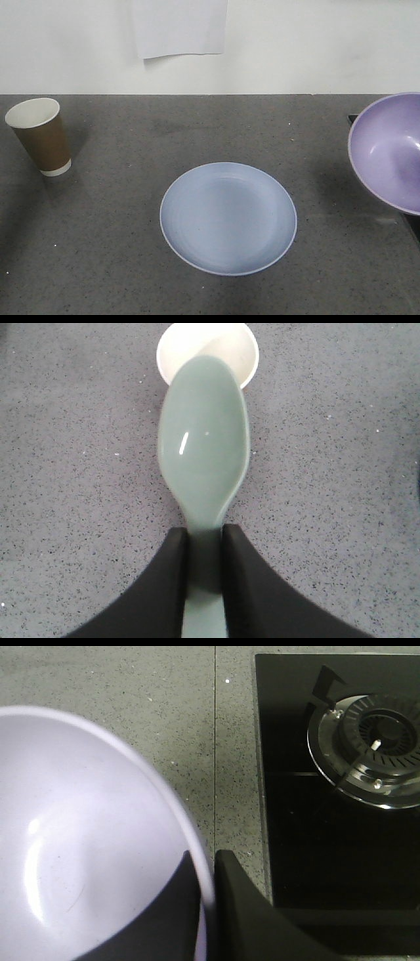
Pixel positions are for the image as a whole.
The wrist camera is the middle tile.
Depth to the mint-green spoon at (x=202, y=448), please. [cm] 15.6 cm.
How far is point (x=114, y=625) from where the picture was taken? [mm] 62 mm.
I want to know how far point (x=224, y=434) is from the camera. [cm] 15.8 cm.
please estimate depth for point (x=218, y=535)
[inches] 4.6 in.
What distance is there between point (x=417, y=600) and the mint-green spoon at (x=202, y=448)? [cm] 30.8 cm.
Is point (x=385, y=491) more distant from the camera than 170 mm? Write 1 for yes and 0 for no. 1
